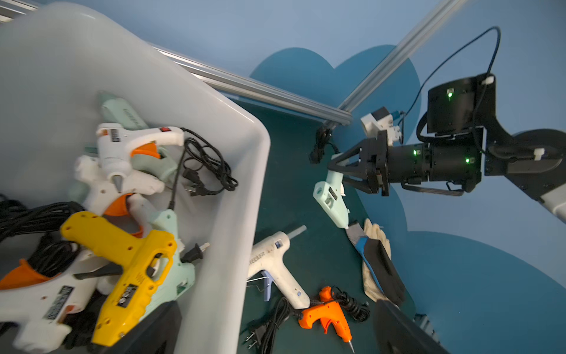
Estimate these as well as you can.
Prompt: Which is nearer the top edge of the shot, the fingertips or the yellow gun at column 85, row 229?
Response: The yellow gun at column 85, row 229

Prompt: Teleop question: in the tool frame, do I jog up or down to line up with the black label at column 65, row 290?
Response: Down

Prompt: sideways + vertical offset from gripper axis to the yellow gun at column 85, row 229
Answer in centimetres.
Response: 20.4 centimetres to the left, then 4.0 centimetres down

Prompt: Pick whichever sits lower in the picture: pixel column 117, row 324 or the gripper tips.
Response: Pixel column 117, row 324

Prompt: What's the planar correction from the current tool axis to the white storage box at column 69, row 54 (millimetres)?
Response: 270 millimetres to the left, then 120 millimetres up

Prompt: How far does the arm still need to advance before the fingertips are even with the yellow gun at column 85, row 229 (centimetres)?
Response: 10.7 centimetres

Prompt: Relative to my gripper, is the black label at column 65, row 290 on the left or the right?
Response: Left

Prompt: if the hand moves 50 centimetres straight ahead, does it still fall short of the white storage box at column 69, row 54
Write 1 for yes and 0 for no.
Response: 0

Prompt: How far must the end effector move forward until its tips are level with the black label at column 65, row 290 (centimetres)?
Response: 6.7 centimetres

